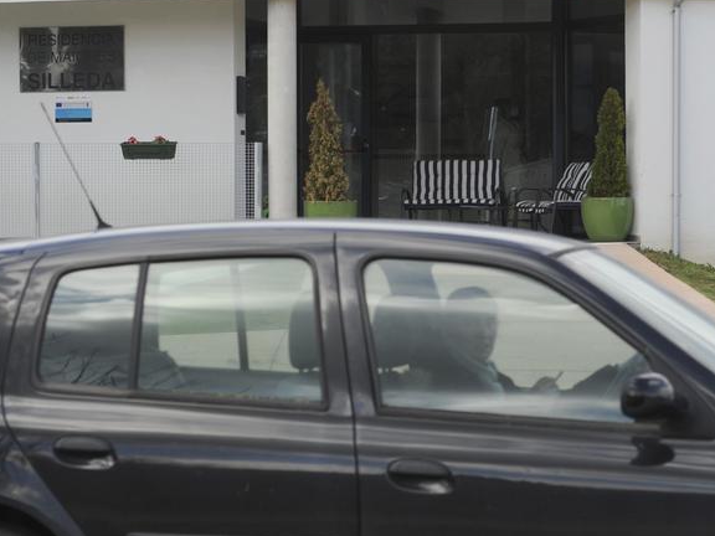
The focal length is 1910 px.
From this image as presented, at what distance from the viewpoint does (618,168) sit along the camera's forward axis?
68.0 feet

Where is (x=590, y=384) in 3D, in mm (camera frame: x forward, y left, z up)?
(5511, -671, -335)

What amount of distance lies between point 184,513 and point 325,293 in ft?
2.52

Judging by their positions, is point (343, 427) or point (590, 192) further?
point (590, 192)

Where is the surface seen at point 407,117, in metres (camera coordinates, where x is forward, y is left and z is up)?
(24.32, -0.64, 1.92)

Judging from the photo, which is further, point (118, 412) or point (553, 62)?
point (553, 62)

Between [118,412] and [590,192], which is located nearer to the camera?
[118,412]

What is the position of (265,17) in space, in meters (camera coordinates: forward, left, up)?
(23.34, 1.13, 3.05)

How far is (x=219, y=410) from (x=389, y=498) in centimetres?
59

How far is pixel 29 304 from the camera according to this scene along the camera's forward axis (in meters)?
5.89

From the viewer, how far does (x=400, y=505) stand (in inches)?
216

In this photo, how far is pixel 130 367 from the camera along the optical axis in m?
5.79

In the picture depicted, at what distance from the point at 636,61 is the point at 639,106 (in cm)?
50

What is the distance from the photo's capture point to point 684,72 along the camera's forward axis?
20940 millimetres

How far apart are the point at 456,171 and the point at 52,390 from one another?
17.5 metres

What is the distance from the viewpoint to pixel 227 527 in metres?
5.62

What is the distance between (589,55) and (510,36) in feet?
3.79

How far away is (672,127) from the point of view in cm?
2102

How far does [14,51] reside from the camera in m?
21.8

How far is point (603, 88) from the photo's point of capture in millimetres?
23266

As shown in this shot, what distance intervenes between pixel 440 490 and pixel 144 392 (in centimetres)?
96
